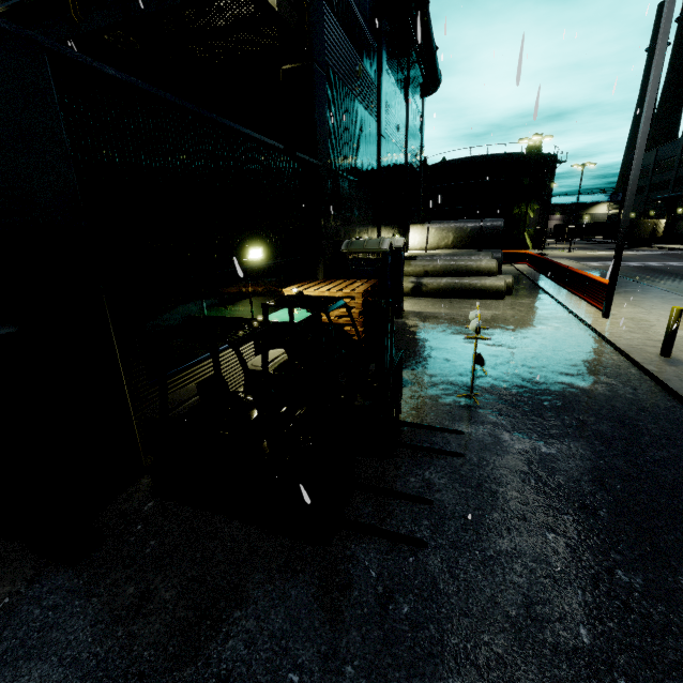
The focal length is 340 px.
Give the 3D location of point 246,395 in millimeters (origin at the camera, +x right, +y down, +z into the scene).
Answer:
(-1107, 624, 3973)

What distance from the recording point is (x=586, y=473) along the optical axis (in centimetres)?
464

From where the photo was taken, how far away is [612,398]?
661 centimetres

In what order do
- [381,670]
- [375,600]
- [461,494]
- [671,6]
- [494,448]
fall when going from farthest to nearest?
[671,6]
[494,448]
[461,494]
[375,600]
[381,670]

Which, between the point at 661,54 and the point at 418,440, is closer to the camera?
the point at 418,440

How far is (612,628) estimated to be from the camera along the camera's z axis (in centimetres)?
285

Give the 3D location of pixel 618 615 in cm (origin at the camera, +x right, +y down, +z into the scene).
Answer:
(237, 235, 295)

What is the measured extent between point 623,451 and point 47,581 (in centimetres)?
732

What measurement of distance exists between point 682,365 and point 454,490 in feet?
23.3

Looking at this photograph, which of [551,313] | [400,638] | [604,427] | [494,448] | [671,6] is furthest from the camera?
[551,313]

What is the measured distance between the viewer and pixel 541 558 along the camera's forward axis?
11.4 ft

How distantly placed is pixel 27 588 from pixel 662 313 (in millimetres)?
17248

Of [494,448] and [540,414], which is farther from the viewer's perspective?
[540,414]

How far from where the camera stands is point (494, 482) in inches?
179

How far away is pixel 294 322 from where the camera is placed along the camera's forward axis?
615 cm

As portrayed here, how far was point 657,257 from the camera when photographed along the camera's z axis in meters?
34.4

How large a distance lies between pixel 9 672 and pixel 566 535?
517 cm

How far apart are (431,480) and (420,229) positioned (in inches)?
780

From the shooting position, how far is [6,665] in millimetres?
2727

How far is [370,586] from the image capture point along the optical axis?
3254mm

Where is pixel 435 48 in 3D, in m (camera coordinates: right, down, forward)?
(5.71, -18.00, 21.05)

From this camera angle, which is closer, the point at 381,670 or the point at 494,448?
the point at 381,670

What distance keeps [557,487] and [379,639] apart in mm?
2979
